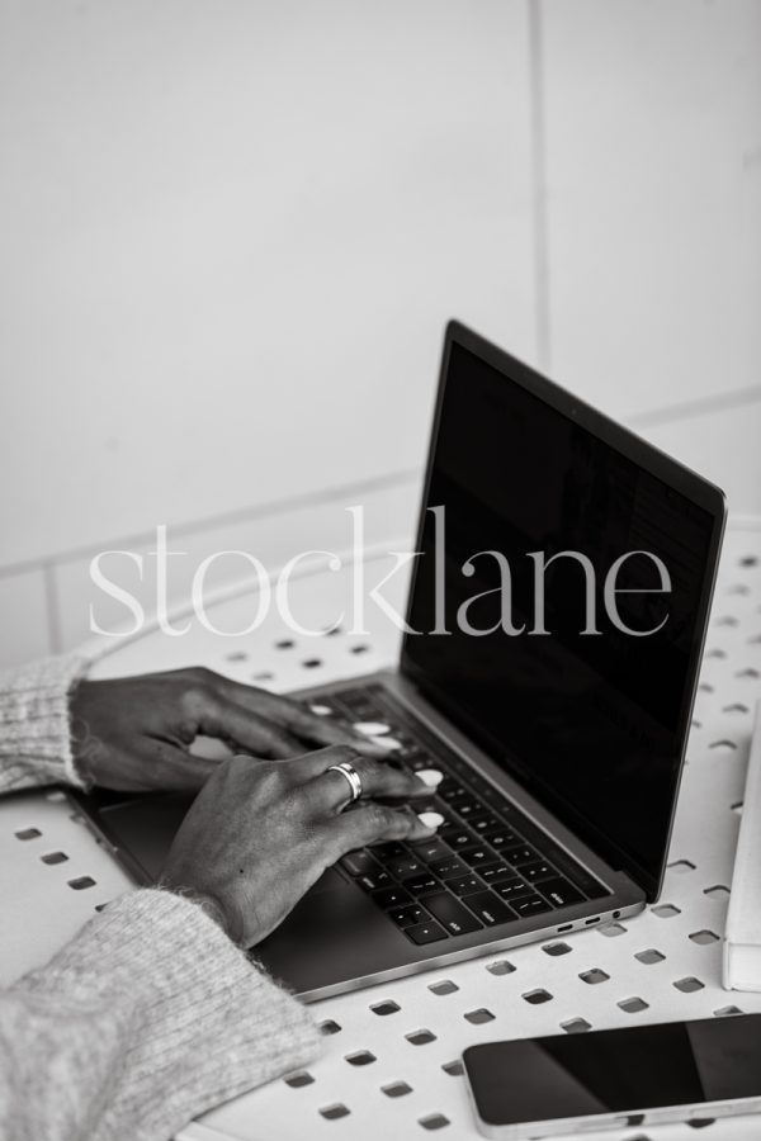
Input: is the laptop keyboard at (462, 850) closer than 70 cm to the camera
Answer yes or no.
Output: no
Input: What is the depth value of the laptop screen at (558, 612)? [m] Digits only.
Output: 1.253
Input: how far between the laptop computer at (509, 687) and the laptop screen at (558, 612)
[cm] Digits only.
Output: 6.7
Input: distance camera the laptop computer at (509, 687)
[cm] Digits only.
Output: 130.2
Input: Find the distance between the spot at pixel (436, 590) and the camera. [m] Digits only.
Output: 1.378
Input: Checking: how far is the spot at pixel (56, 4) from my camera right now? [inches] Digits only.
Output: 73.2
